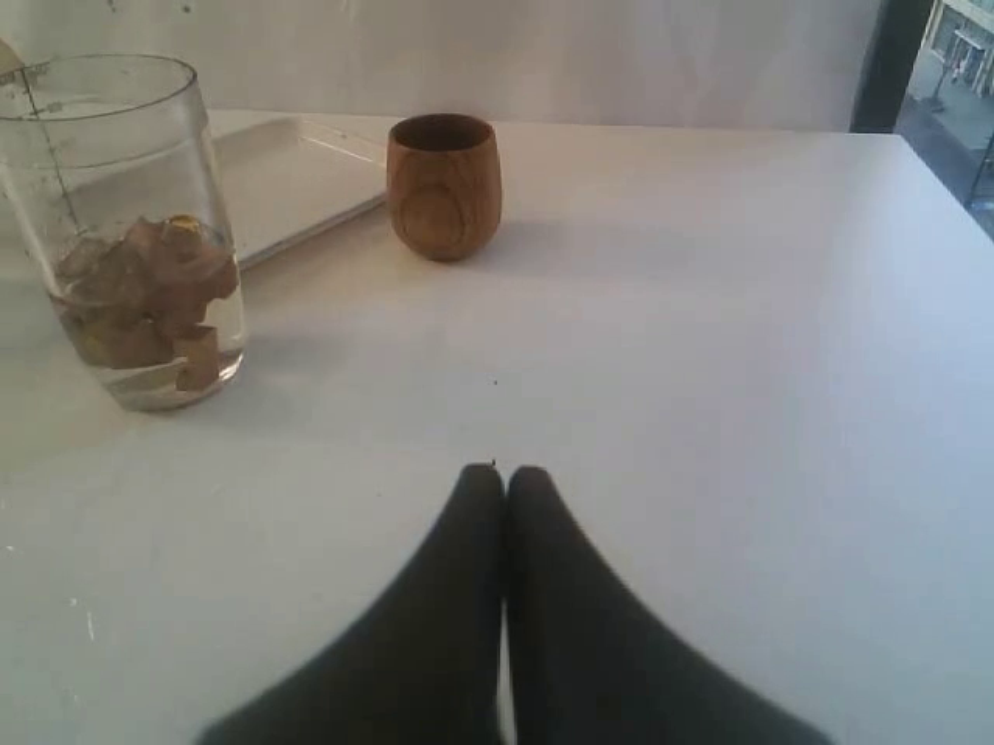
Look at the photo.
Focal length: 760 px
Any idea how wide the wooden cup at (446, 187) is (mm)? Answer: 72
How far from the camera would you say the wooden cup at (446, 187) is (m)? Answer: 0.465
